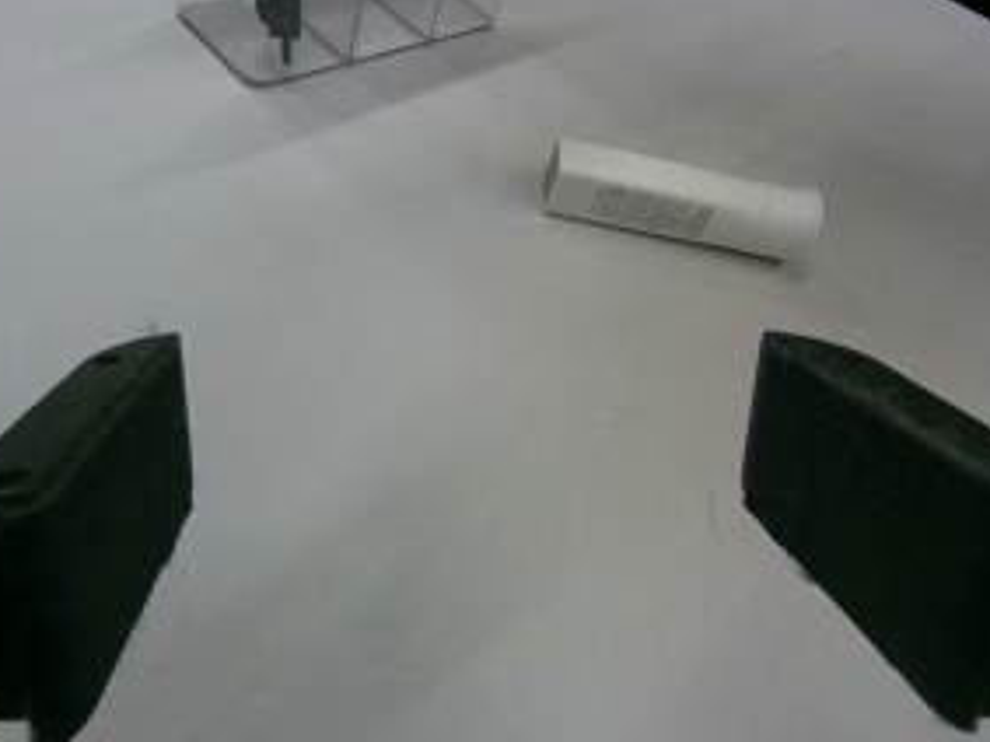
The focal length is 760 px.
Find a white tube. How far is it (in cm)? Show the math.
Location: (648, 194)
Edge pixels: (551, 175), (818, 228)
Span in pixels = √((818 − 551)² + (228 − 175)²) = 272 px
Physical span ≈ 9.0 cm
Depth = focal length × physical span / span in pixels = 760 × 9.0 / 272 = 25.1 cm
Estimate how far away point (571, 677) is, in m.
0.160
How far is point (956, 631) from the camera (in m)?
0.070
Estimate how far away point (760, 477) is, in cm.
9.7
